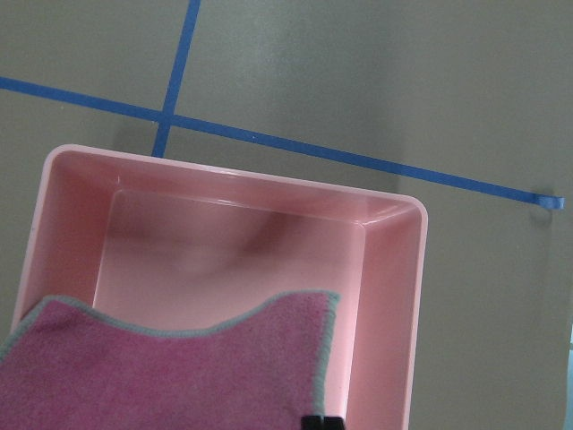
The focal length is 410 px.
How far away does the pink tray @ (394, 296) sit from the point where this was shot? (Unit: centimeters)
The depth is 30.0 centimeters.
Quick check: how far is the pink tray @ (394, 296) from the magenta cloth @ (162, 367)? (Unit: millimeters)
Estimated: 164 millimeters.
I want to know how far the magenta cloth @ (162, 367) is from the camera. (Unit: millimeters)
Depth: 250 millimeters.
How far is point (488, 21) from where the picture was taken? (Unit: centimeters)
40.6 centimeters.
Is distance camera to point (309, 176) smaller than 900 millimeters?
Yes
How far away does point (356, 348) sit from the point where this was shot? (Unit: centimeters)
Depth: 35.2 centimeters.
